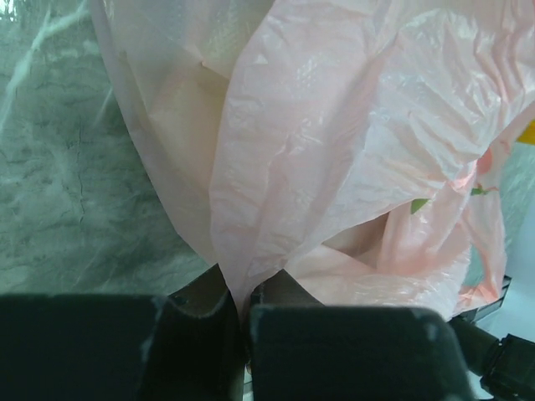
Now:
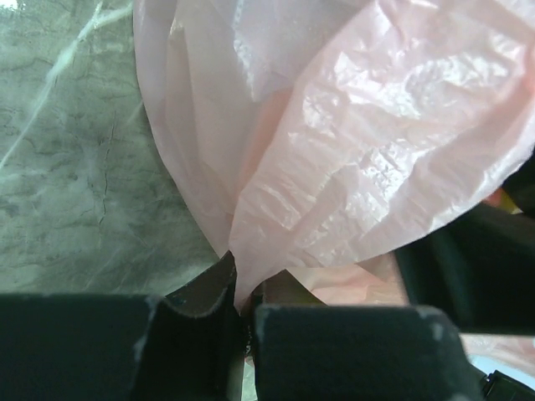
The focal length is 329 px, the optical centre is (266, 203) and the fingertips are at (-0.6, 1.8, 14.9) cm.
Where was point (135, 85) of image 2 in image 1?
[95, 88]
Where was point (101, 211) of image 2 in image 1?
[80, 211]
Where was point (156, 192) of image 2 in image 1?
[131, 188]
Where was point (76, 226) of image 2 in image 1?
[57, 227]
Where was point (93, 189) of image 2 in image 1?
[69, 191]
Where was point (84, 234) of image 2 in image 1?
[67, 234]
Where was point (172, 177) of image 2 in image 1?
[147, 174]
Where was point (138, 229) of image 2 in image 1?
[119, 225]
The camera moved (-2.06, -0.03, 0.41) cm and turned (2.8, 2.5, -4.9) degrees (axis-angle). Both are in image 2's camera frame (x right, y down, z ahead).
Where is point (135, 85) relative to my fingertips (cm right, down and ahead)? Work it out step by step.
In image 1: (95, 88)
Lens distortion: small
With the camera's turn undone = (95, 88) rotated by (-2.8, -2.5, 4.9) degrees = (89, 89)
Disparity in x = 89 - 135 = -46 px
Pixels from centre = 89 - 266 = -177 px
Depth = (focal length · move right - pixels from centre · move ahead) / disparity = (329 · (-2.06) - (-177) · 0.41) / (-46) = (-677.74 - (-72.57)) / (-46) = -605.17 / (-46) = 13.2 cm
Right of the camera = (x - centre x) · depth / focal length = (135 - 266) · 13.2 / 329 = -5.3 cm
Down from the camera = (y - centre y) · depth / focal length = (85 - 203) · 13.2 / 329 = -4.7 cm
From the fingertips = (right, down, depth) - fingertips = (-5.3, -4.7, 13.2) - (-0.6, 1.8, 14.9) = (-4.7, -6.5, -1.7) cm
Would the fingertips close on that exact spot? no
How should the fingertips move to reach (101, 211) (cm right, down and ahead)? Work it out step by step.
In image 1: (80, 211)
Lens distortion: small
With the camera's turn undone = (80, 211) rotated by (-2.8, -2.5, 4.9) degrees = (60, 211)
Disparity in x = 60 - 101 = -41 px
Pixels from centre = 60 - 266 = -206 px
Depth = (focal length · move right - pixels from centre · move ahead) / disparity = (329 · (-2.06) - (-206) · 0.41) / (-41) = (-677.74 - (-84.46)) / (-41) = -593.28 / (-41) = 14.5 cm
Right of the camera = (x - centre x) · depth / focal length = (101 - 266) · 14.5 / 329 = -7.3 cm
Down from the camera = (y - centre y) · depth / focal length = (211 - 203) · 14.5 / 329 = 0.4 cm
From the fingertips = (right, down, depth) - fingertips = (-7.3, 0.4, 14.5) - (-0.6, 1.8, 14.9) = (-6.7, -1.4, -0.4) cm
Would the fingertips close on that exact spot? no
